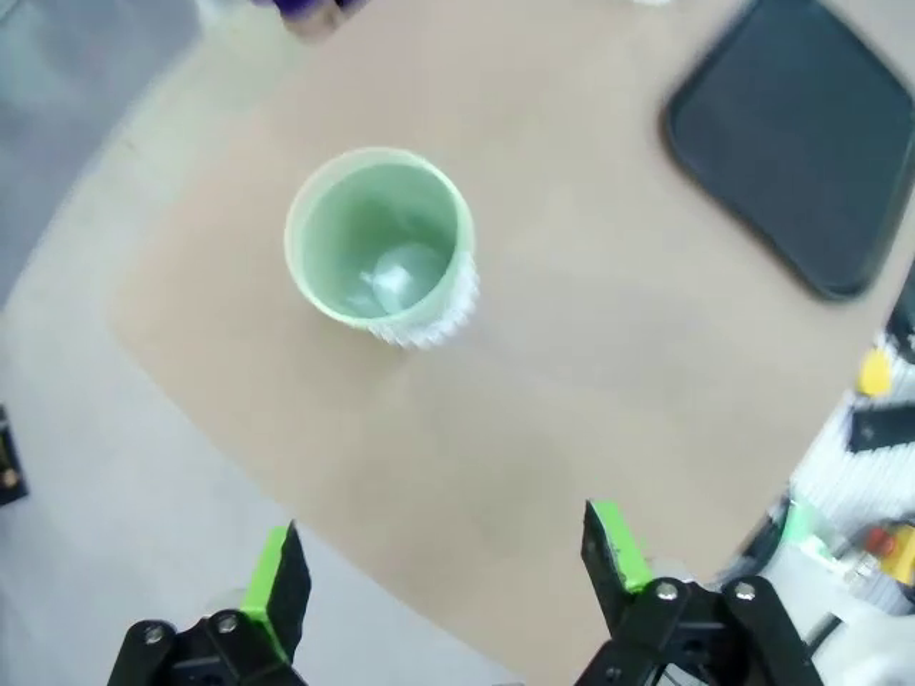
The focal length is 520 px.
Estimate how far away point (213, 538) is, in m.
1.244
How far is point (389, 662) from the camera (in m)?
1.198
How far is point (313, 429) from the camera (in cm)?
39.0
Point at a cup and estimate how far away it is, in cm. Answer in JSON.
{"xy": [379, 225], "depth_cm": 32.4}
